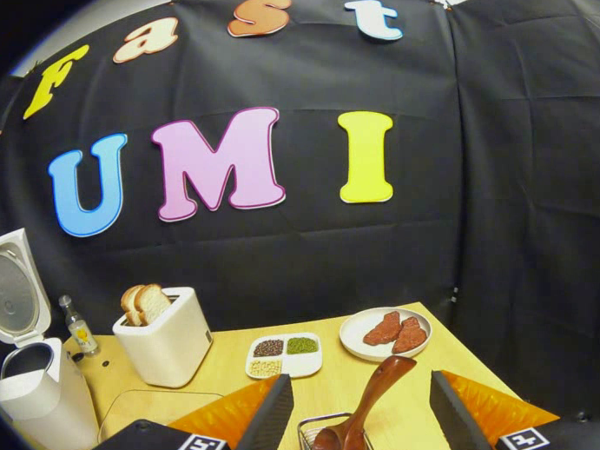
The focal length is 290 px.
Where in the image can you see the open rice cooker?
(35, 387)

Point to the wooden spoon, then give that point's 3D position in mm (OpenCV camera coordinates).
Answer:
(361, 417), at (52, 223, 216)

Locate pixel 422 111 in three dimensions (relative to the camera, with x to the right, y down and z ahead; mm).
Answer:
(381, -444, 795)

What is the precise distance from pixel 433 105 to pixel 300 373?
3.190 ft

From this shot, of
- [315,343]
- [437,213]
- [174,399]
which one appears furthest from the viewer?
[437,213]

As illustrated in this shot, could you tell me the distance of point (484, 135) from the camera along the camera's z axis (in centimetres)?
75.1

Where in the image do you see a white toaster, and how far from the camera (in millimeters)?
[165, 343], 427 millimeters

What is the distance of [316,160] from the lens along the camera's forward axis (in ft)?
2.504

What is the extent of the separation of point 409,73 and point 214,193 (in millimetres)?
766

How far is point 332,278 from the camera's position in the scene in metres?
0.800

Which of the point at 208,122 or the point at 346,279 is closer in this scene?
the point at 208,122

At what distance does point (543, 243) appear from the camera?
0.568 meters

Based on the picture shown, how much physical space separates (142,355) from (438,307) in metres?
0.940

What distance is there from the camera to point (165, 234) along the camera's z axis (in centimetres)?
72.5

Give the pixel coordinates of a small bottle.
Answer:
(79,329)

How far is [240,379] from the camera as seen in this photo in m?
0.456

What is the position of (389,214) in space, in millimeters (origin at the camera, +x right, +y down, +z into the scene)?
(268, -40, 809)

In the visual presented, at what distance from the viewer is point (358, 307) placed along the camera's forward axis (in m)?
0.822

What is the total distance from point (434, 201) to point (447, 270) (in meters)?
0.287

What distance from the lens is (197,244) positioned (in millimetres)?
741

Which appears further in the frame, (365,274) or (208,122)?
(365,274)
